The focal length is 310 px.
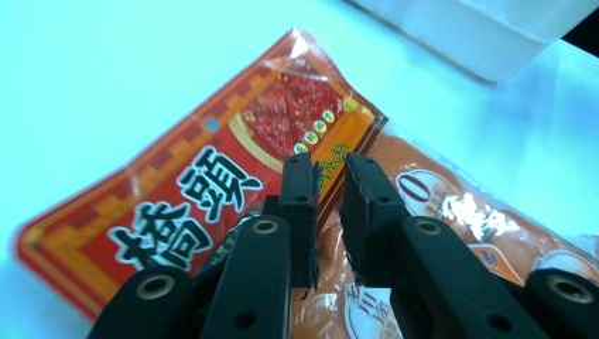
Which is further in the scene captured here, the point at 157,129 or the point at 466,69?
the point at 466,69

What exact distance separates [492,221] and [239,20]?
0.221 metres

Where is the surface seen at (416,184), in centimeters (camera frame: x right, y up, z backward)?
(6.1, -0.8, -16.0)

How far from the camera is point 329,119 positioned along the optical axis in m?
0.186

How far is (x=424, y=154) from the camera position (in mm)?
174

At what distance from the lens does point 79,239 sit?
108 mm

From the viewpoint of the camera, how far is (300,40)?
7.92 inches

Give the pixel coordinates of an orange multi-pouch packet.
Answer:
[437, 212]

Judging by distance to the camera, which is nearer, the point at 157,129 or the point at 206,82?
the point at 157,129

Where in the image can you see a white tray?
(479, 36)

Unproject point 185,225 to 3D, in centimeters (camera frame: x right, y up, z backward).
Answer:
(-4.9, -2.4, -13.1)

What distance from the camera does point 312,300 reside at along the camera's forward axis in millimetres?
116

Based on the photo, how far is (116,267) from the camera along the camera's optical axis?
11.1 cm

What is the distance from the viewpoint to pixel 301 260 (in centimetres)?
8.1

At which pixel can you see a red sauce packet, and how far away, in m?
(197,163), 0.145 m

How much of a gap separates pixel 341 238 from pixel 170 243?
0.072 m

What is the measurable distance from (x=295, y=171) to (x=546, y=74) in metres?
0.365

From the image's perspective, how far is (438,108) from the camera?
0.243 metres

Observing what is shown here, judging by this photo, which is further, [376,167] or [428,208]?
[428,208]

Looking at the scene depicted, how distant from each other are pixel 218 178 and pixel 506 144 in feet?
0.730
